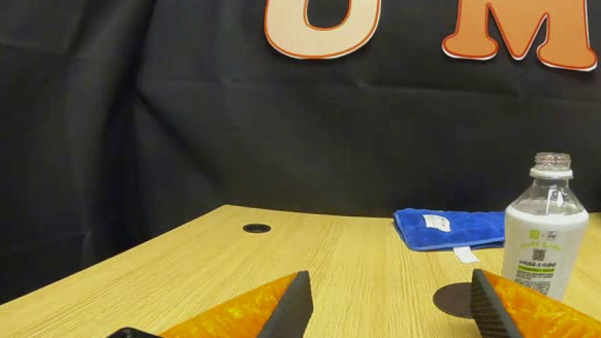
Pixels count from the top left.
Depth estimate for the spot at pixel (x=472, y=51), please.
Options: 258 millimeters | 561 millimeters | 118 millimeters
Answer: 561 millimeters
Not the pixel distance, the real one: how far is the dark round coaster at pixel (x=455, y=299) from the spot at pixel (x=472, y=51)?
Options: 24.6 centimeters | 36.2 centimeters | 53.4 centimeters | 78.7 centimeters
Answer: 53.4 centimeters
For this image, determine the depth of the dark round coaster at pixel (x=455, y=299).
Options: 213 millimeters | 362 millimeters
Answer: 362 millimeters
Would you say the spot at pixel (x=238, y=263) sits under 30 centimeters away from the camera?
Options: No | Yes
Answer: No
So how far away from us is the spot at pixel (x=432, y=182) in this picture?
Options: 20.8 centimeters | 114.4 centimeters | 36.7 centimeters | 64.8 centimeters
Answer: 64.8 centimeters
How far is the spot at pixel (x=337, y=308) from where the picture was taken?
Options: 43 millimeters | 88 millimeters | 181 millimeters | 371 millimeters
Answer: 371 millimeters
